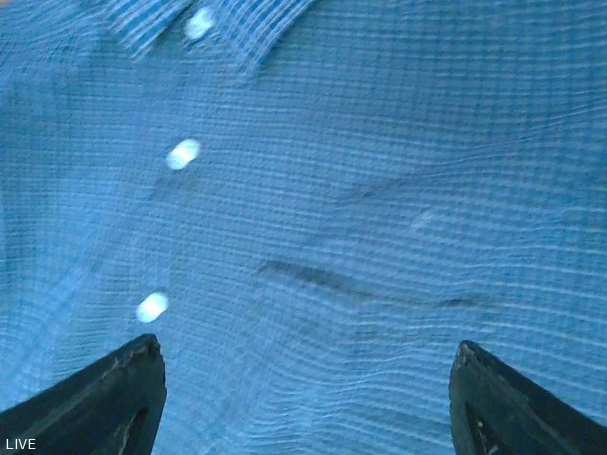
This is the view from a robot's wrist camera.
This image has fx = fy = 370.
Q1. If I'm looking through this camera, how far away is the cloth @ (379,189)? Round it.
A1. about 0.17 metres

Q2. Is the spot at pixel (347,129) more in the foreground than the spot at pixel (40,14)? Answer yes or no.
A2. yes

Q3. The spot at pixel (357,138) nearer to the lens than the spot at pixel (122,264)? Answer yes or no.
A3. yes

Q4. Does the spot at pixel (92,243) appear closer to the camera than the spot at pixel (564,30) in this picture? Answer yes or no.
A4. no

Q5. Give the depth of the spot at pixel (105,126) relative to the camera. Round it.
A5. about 0.23 metres

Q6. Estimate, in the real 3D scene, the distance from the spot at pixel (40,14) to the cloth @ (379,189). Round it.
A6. about 0.26 metres

